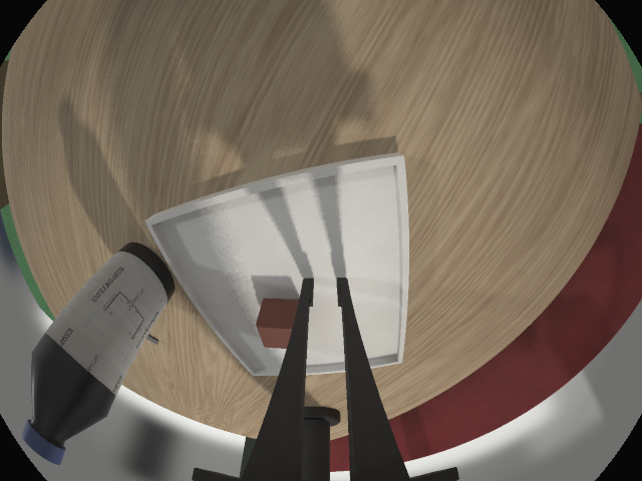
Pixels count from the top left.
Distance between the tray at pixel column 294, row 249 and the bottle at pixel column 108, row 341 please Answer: I'd say 13.9 centimeters.
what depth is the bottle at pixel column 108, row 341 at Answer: 8.6 centimeters, roughly.
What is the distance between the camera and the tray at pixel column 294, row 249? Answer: 14.3 centimeters or so.
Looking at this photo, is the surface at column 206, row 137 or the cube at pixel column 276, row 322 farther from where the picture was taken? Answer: The cube at pixel column 276, row 322 is the farther one.
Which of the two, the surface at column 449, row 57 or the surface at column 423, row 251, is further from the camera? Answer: The surface at column 423, row 251 is further away.
